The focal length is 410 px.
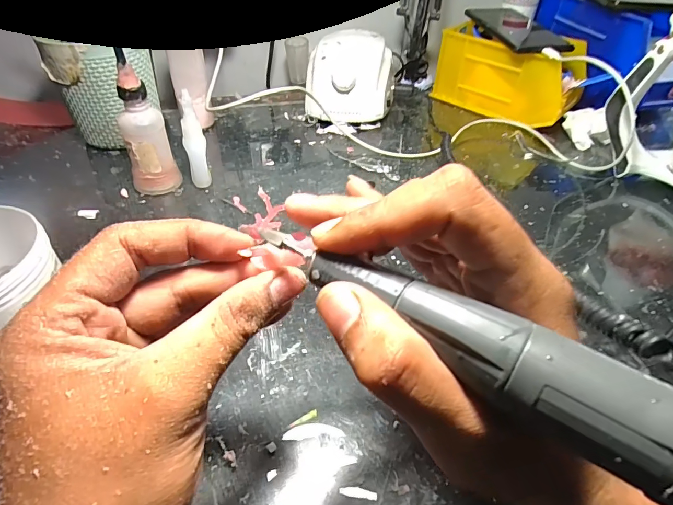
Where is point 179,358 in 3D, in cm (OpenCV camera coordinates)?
(-5.2, 3.5, 13.5)

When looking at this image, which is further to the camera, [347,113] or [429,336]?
[347,113]

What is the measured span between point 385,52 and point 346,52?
56 mm

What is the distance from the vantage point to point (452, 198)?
0.117 m

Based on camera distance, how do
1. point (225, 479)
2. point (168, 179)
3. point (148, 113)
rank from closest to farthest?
point (225, 479)
point (148, 113)
point (168, 179)

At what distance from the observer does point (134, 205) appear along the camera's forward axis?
0.371 metres

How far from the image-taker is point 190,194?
1.269 ft

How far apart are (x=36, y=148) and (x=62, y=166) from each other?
5.1 centimetres

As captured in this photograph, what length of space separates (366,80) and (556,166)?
9.29 inches

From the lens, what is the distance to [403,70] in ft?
1.925

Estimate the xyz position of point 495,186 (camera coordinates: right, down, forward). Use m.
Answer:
(0.163, -0.068, 0.420)

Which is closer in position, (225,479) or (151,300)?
(151,300)

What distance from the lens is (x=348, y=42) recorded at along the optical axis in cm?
49.5

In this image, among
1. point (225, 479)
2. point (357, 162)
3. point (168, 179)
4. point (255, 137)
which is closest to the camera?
point (225, 479)

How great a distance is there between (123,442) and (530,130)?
1.687 ft

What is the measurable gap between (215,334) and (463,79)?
20.13 inches

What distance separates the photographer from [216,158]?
17.36 inches

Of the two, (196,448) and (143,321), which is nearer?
(196,448)

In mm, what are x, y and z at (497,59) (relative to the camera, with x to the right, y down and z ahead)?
(195, -234, 496)

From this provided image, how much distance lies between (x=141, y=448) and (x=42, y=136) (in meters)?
0.467

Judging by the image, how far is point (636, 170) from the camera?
420 millimetres

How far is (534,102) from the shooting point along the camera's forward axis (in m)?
0.488

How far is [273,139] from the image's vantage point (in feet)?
1.555
